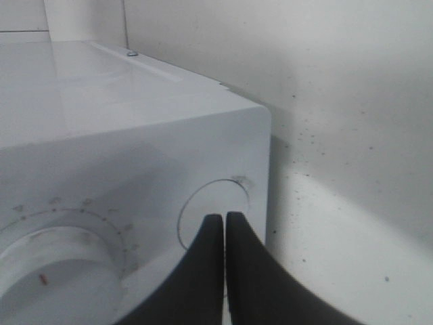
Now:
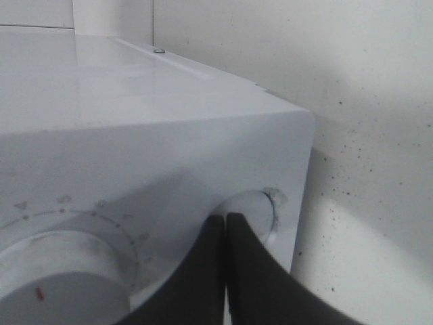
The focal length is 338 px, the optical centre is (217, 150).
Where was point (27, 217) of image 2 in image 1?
[24, 217]
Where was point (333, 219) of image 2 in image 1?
[298, 198]
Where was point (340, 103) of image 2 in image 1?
[293, 96]
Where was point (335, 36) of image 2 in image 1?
[286, 37]
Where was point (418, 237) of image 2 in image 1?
[362, 207]
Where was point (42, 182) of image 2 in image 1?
[36, 187]
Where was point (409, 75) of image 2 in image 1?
[345, 70]
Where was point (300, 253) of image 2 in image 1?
[274, 231]
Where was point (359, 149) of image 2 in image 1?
[312, 136]
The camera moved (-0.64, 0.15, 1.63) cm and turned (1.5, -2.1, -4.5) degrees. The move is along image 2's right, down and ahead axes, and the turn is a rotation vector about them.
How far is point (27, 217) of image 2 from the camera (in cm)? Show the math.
Same point in image 1: (24, 217)
Lens distortion: small
Corrected for the turn = (24, 217) rotated by (-1.5, 2.1, 4.5) degrees = (34, 210)
Disparity in x = 34 - 27 = 7 px, too small to triangulate
Estimated depth ≈ 8.6 cm
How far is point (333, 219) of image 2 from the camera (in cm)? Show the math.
Same point in image 1: (298, 198)
Lens distortion: small
Corrected for the turn = (298, 198) rotated by (-1.5, 2.1, 4.5) degrees = (307, 214)
Disparity in x = 307 - 333 = -26 px
Pixels from centre = 307 - 217 = 90 px
Depth = (focal length · move right - pixels from centre · move ahead) / disparity = (338 · (-0.64) - 90 · 1.63) / (-26) = (-216.32 - 146.7) / (-26) = -363.02 / (-26) = 14.0 cm
